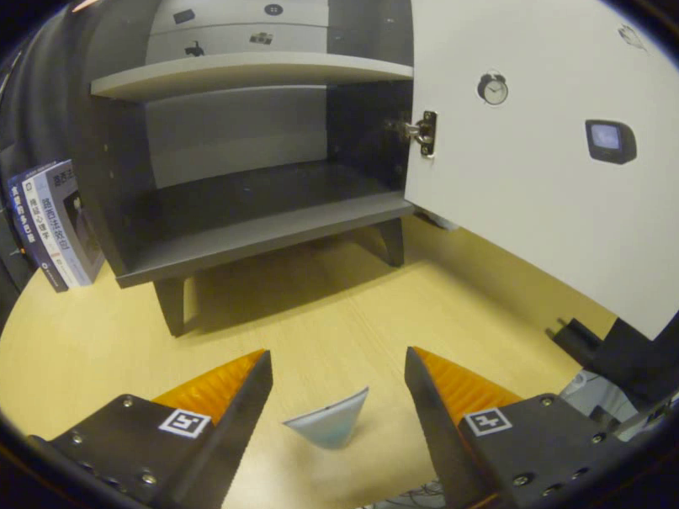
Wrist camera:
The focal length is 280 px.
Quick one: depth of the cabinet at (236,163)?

45.8 cm

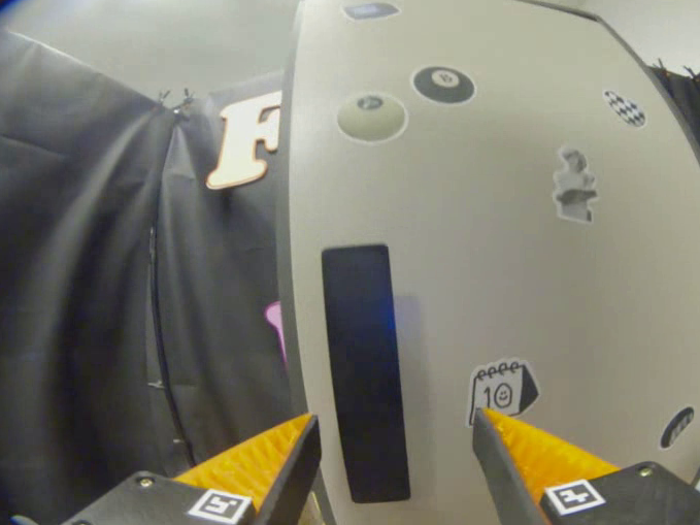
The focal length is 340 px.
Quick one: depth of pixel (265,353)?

70.7 cm

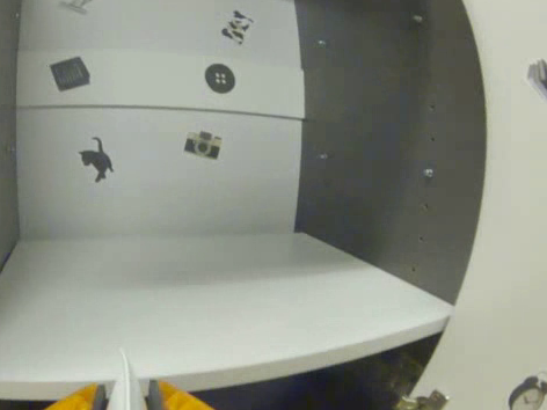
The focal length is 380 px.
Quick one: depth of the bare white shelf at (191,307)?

23.1 cm

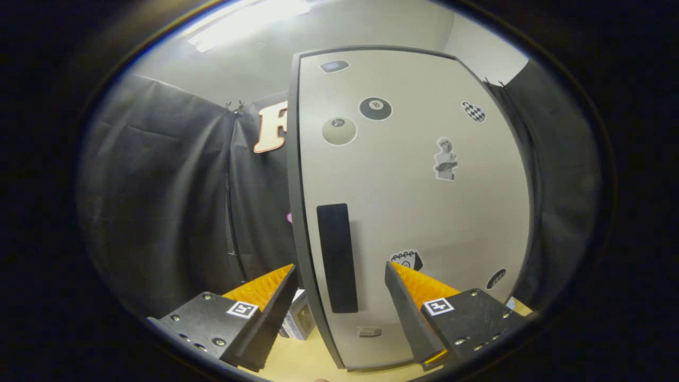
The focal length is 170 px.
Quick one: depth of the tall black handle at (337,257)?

18.2 cm

